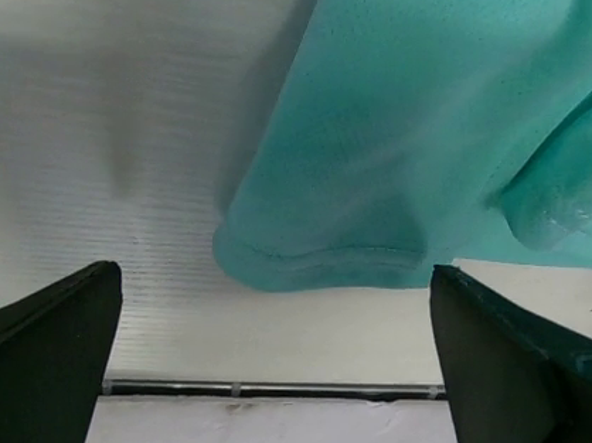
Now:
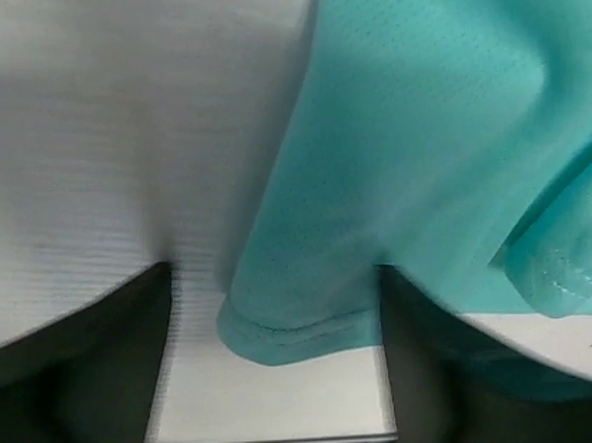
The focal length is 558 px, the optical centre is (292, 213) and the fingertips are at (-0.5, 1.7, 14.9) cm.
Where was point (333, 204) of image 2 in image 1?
[341, 128]
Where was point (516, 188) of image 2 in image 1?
[528, 125]
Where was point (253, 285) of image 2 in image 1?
[253, 208]
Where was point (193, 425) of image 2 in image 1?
[190, 361]
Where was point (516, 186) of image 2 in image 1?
[528, 122]
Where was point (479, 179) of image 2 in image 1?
[492, 111]
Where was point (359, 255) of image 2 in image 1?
[362, 186]
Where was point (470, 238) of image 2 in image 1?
[477, 176]
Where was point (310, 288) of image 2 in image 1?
[311, 215]
